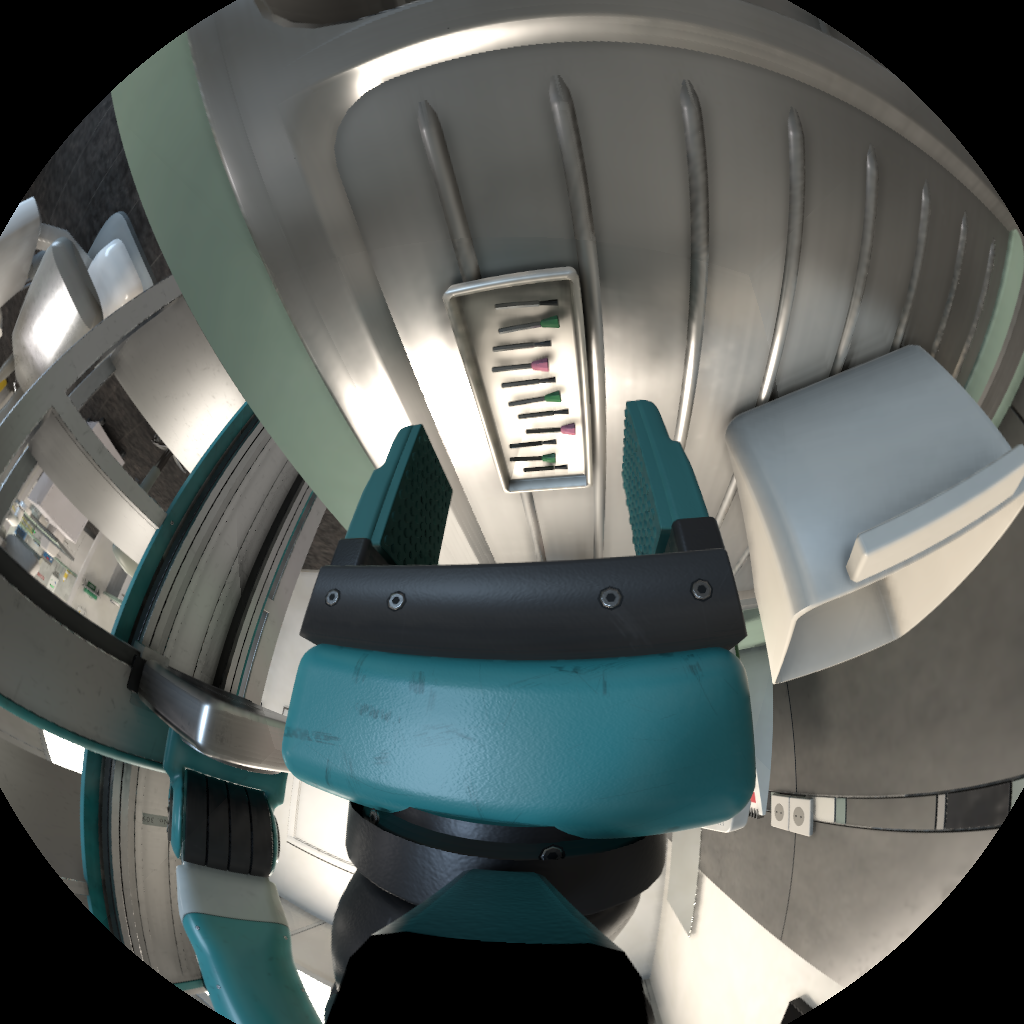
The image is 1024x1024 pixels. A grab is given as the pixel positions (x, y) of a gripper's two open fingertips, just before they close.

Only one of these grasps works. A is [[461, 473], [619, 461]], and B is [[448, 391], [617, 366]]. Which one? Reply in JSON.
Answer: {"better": "B", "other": "off_balance"}

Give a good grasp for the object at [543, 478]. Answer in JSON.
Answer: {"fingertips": [[457, 402], [611, 385]]}

